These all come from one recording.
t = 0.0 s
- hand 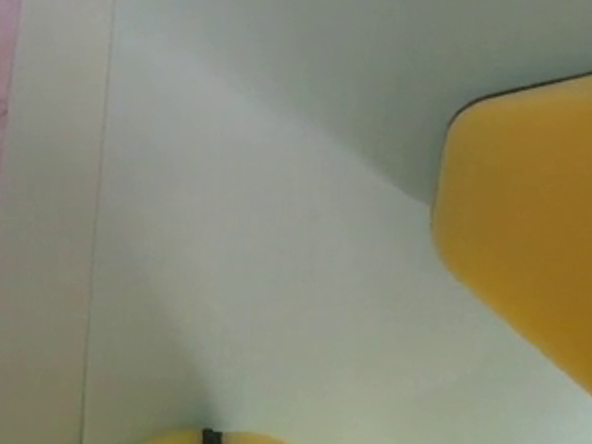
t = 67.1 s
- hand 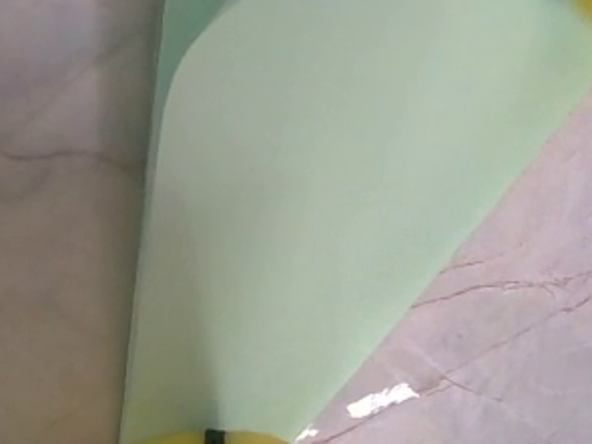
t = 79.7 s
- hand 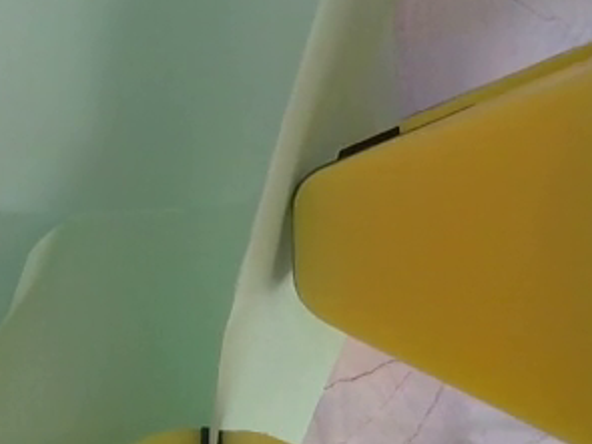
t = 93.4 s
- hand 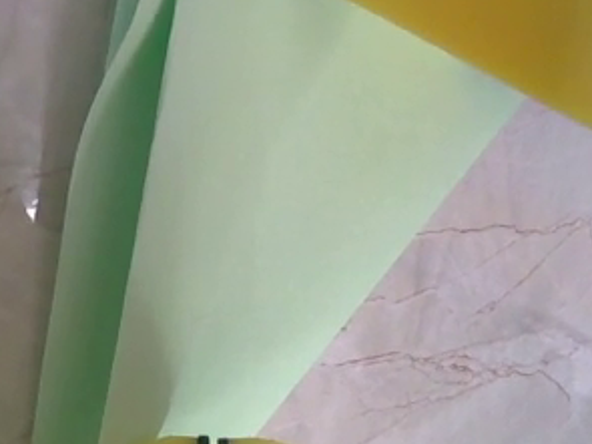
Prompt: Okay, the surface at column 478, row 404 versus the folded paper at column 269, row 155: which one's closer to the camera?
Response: The folded paper at column 269, row 155.

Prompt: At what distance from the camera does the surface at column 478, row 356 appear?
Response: 16.8 centimeters.

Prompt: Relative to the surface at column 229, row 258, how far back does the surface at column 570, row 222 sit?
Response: 7.6 centimeters.

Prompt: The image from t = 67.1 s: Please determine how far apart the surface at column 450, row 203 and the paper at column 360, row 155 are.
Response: 2.0 centimeters.

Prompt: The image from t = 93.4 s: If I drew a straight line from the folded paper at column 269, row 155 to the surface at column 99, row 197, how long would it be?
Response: 2.5 centimeters.

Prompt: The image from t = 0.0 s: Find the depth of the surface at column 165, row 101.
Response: 7.4 centimeters.

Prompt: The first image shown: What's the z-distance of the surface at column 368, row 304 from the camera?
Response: 10.5 centimeters.

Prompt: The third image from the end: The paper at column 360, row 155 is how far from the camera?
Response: 9.0 centimeters.

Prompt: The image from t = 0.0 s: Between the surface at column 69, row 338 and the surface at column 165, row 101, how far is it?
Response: 2.5 centimeters.

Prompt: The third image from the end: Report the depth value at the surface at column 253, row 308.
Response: 8.9 centimeters.

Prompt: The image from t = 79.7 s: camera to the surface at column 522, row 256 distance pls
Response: 7.0 centimeters.

